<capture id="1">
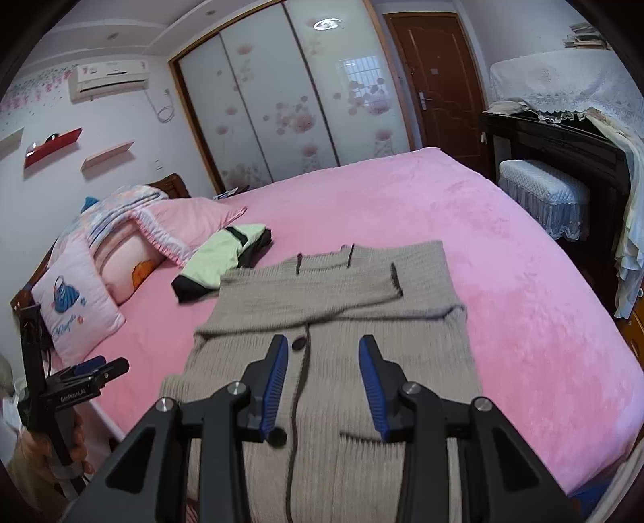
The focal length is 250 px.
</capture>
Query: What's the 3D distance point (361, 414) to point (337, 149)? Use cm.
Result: Approx. 223.0 cm
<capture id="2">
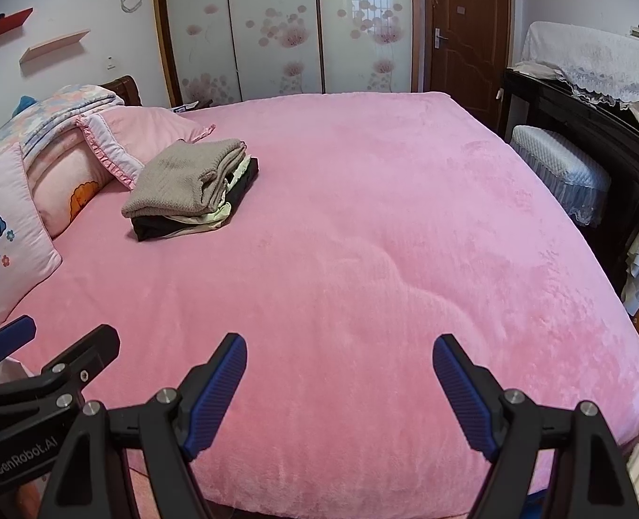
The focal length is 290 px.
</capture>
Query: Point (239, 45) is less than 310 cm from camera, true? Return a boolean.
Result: True
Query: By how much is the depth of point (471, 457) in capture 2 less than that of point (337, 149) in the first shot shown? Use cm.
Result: 182.1 cm
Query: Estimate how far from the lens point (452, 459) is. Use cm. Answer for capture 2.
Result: Approx. 22.5 cm
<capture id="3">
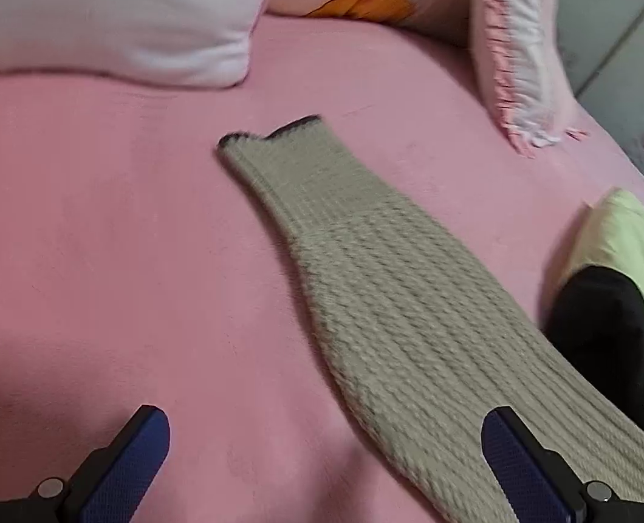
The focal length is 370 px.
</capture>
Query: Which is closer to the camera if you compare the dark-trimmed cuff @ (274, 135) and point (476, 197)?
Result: The dark-trimmed cuff @ (274, 135)
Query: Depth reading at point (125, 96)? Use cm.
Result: Approx. 21.0 cm
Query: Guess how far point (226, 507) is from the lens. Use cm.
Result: Approx. 10.7 cm
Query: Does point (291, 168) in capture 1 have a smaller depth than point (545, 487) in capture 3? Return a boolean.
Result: False
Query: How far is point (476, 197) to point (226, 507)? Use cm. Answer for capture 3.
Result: Approx. 27.1 cm
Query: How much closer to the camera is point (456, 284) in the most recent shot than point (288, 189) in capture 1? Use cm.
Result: 118.7 cm
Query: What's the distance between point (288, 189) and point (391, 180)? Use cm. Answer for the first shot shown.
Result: Approx. 66.8 cm
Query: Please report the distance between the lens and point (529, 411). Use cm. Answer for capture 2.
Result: Approx. 5.8 cm
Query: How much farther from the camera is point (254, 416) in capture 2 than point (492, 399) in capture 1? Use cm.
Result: 7.2 cm
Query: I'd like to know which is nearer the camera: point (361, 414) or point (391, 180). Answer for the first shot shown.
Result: Point (361, 414)
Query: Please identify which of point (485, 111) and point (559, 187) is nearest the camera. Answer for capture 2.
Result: Point (559, 187)
